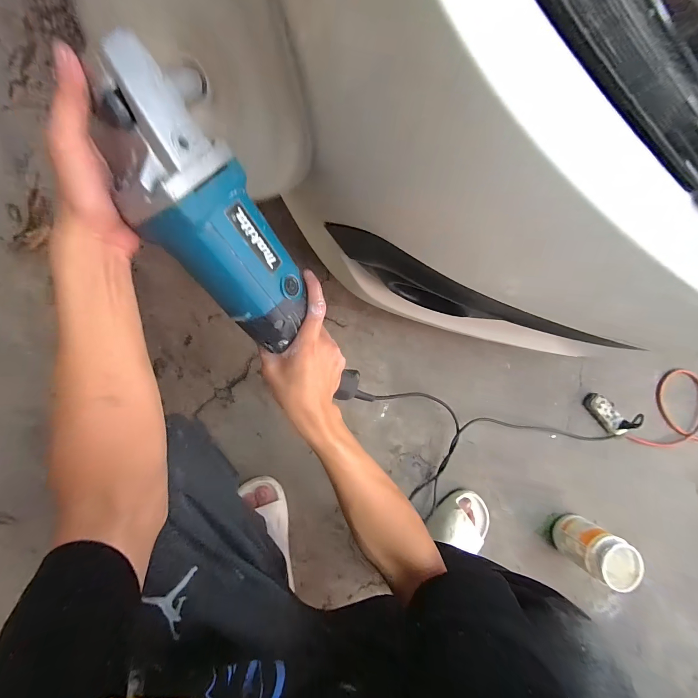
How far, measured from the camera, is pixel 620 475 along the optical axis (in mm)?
811

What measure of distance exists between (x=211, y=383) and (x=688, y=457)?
1.195 m

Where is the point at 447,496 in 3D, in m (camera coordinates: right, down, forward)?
(0.221, 0.329, 0.714)

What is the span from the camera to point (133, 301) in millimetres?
290

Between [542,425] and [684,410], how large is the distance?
1.326 ft

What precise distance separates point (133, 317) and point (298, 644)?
1.361 ft

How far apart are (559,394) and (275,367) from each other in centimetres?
70.7

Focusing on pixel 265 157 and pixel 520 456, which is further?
pixel 520 456

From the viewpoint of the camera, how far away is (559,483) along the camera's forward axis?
0.779 m

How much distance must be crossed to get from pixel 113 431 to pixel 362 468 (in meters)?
0.244

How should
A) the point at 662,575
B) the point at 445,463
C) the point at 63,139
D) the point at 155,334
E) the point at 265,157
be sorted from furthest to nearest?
the point at 662,575, the point at 445,463, the point at 155,334, the point at 265,157, the point at 63,139

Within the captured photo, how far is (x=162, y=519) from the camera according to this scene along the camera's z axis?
0.302m

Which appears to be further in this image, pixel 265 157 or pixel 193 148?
pixel 265 157

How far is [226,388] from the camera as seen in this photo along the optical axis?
67.7 centimetres

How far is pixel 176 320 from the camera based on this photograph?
0.660m

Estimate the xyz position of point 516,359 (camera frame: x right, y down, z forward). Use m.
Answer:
(0.393, 0.025, 0.748)

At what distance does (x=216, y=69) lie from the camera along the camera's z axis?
0.877 feet

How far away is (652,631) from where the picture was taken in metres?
0.808

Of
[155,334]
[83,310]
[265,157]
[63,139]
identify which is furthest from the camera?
[155,334]

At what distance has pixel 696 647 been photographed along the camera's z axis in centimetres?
82.7

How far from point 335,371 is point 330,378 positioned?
1.4 cm

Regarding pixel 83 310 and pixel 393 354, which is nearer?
pixel 83 310

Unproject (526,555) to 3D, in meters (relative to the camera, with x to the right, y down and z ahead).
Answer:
(0.420, 0.488, 0.756)
